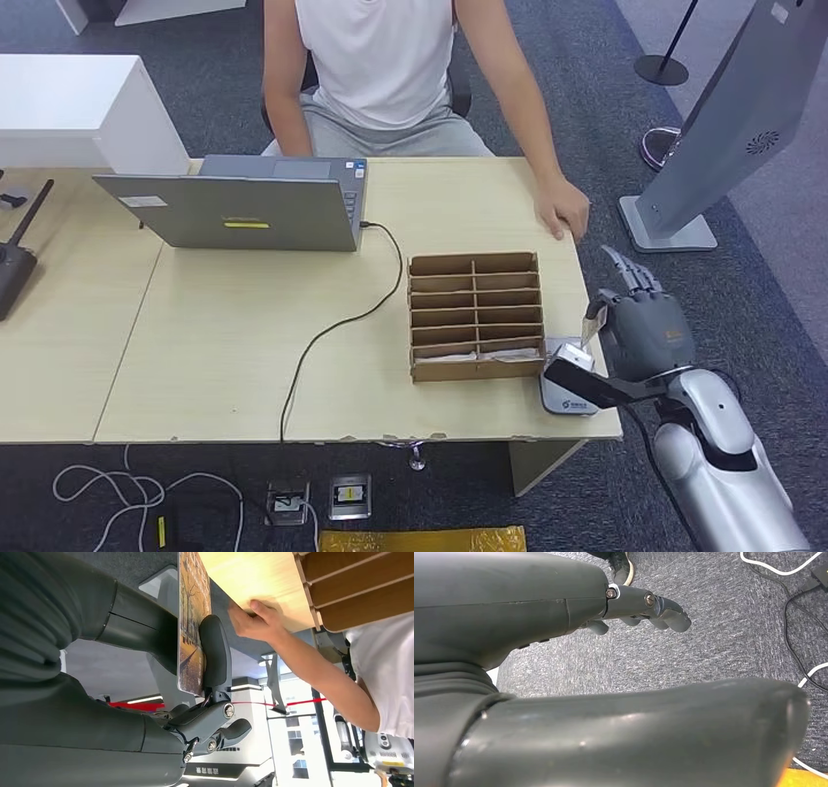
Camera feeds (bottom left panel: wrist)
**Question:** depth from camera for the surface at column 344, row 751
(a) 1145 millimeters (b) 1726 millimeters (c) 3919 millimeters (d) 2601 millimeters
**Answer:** (b) 1726 millimeters

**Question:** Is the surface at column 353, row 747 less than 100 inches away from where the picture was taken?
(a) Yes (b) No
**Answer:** (a) Yes

